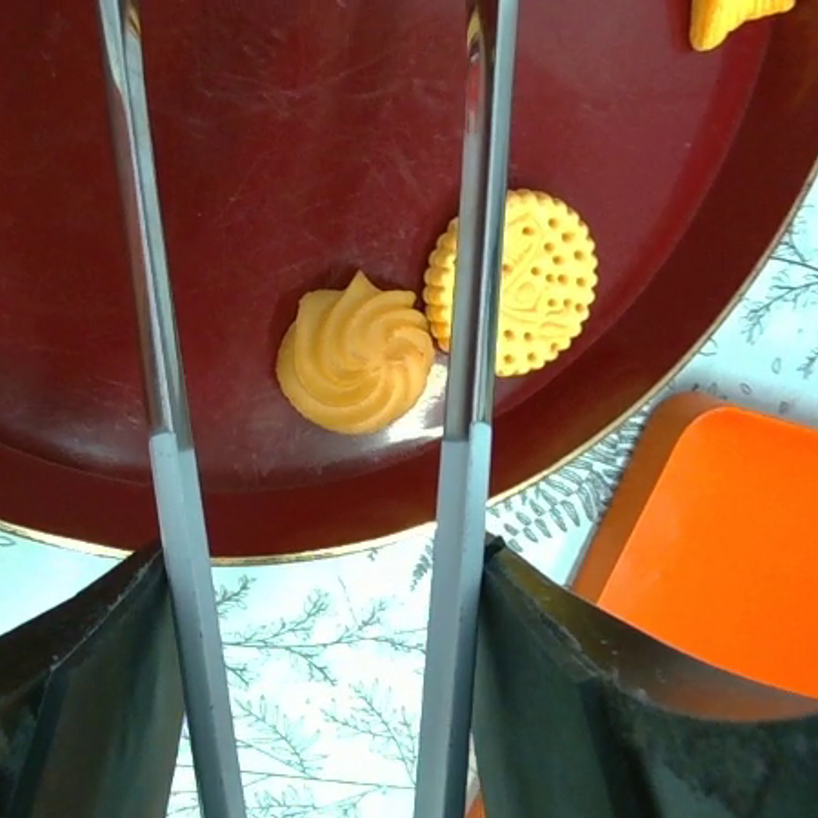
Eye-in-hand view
Reading this image like a line of English text, which would you reach first, the ridged swirl cookie seen at (x=353, y=351) or the flat round cookie seen at (x=542, y=273)?
the ridged swirl cookie
If this photo were rotated 90 degrees counterclockwise, would the flat round cookie seen at (x=542, y=273) be above or below the ridged swirl cookie seen at (x=353, y=351)?
above
